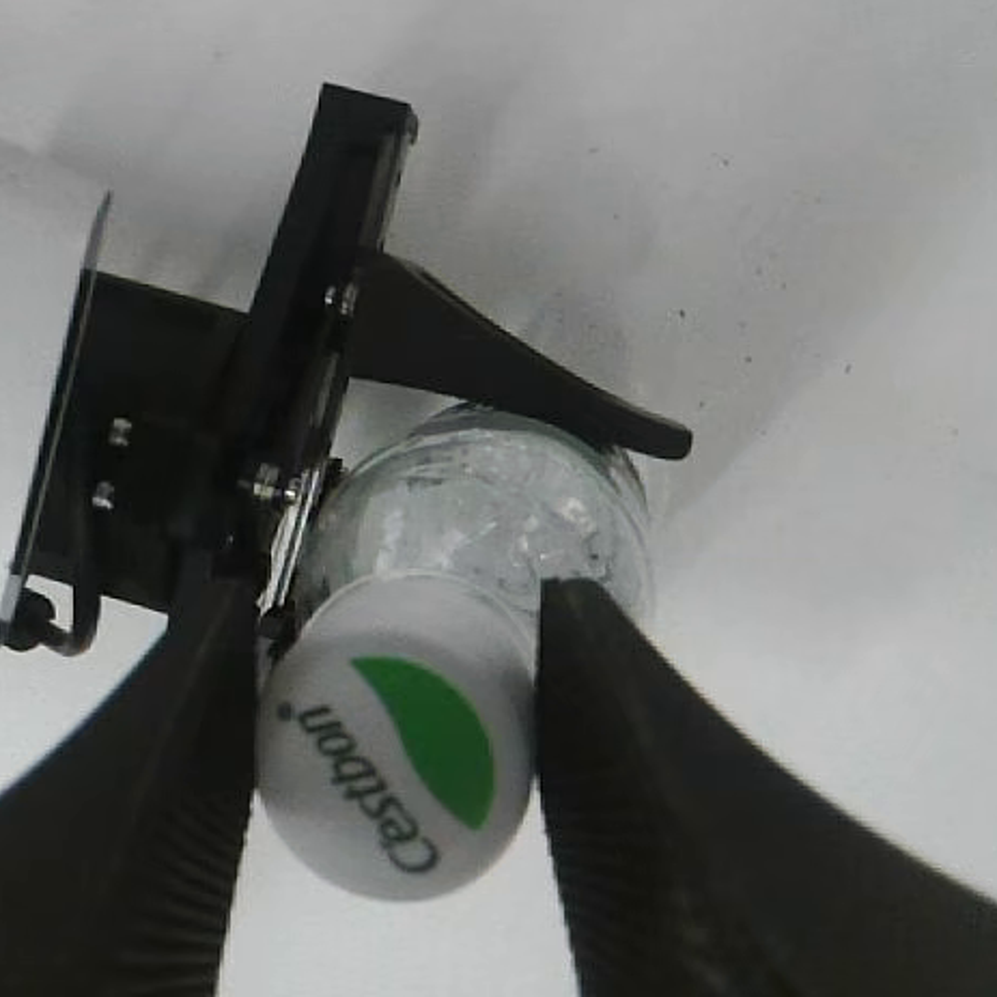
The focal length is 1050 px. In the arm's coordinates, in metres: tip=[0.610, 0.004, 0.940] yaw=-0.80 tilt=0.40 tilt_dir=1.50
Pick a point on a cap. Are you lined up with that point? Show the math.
Cap: pixel (397, 767)
Going straight down, the gripper lands at: (402, 662)
Error right in the picture ≈ 0.004 m
Error up in the picture ≈ -0.006 m
Picture right, in the arm's axes = (cos(yaw), sin(yaw)) = (cos(-0.80), sin(-0.80)) = (0.697, -0.717)
Picture up, in the arm's axes = (-sin(yaw), cos(yaw)) = (0.717, 0.697)
Move = error right * picture right + error up * picture up = 0.004 * (0.697, -0.717) + (-0.006) * (0.717, 0.697) = (-0.002, -0.007) m
Target = tip + move = (0.610, 0.004) + (-0.002, -0.007) = (0.608, -0.003) m
Distance to move = sqrt((-0.002)^2 + (-0.007)^2) = 0.007 m
Lined up (within 0.02 m)? 0.007 < 0.02, so yes
